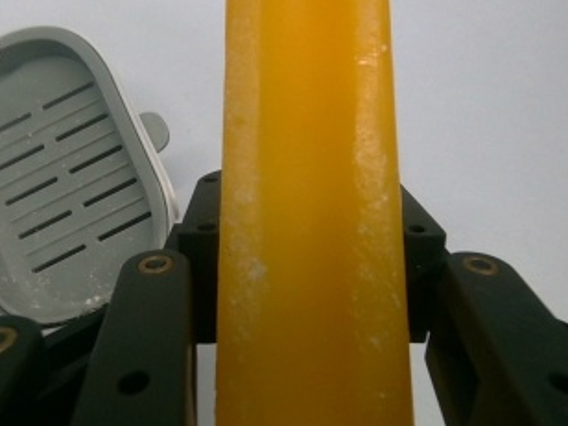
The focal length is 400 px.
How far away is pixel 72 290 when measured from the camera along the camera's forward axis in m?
0.161

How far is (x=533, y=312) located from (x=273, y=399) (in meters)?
0.046

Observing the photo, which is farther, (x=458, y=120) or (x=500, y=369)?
(x=458, y=120)

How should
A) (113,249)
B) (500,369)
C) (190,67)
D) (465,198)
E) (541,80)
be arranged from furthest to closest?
1. (541,80)
2. (465,198)
3. (190,67)
4. (113,249)
5. (500,369)

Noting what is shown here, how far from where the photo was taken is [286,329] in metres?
0.070

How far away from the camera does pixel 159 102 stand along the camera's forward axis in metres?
0.223

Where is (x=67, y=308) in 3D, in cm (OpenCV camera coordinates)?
(-8.7, 3.9, 15.7)

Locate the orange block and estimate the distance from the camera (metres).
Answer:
(312, 213), 0.074 metres

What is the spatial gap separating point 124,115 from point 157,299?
123 mm

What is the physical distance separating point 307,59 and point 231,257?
0.133ft

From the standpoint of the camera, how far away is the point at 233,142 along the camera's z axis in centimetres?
7.7

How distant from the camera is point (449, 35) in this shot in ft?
0.917

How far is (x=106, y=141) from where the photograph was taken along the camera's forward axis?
0.171 metres

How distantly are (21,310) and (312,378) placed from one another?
143 mm

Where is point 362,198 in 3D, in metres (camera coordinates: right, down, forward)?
(0.015, -0.003, 0.075)

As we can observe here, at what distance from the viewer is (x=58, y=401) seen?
2.44 inches

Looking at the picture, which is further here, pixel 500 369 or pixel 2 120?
pixel 2 120

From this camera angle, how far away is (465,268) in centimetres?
7.9
